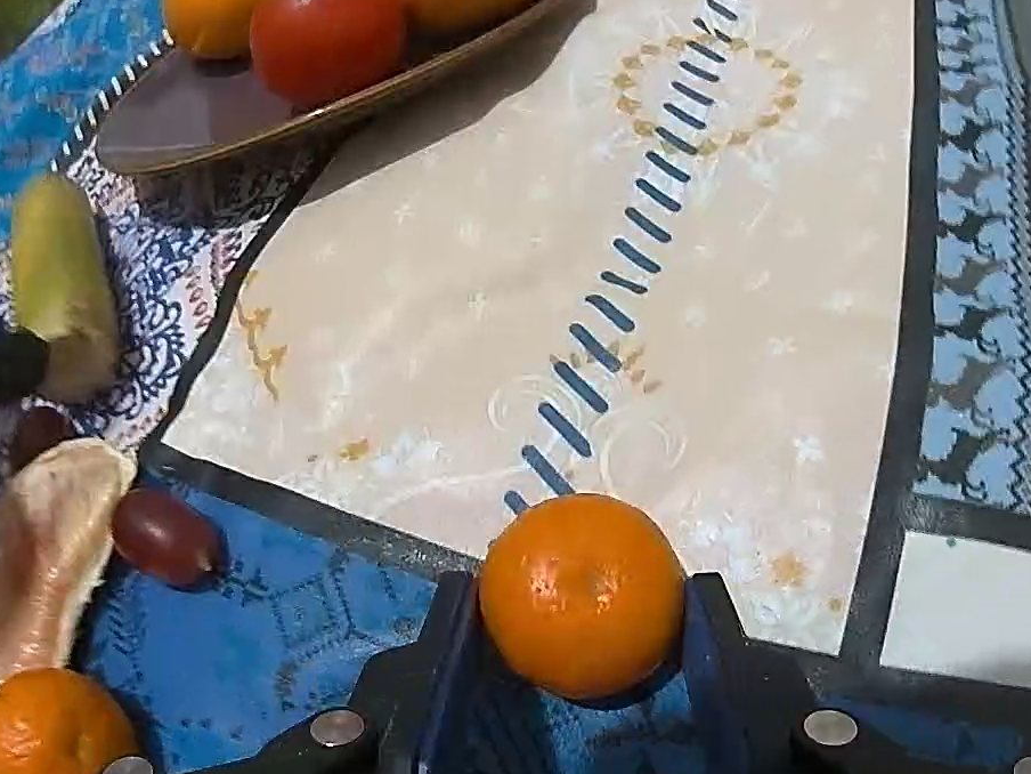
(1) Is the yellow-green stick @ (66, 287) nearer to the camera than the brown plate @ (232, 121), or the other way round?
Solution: Should be the yellow-green stick.
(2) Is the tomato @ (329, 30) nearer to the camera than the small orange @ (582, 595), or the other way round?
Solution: Should be the small orange.
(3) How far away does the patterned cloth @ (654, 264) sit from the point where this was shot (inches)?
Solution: It's roughly 6.2 inches from the lens.
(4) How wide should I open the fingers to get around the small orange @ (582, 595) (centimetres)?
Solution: The small orange @ (582, 595): about 3.3 centimetres.
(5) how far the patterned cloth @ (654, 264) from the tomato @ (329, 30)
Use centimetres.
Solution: About 11.4 centimetres, straight-line.
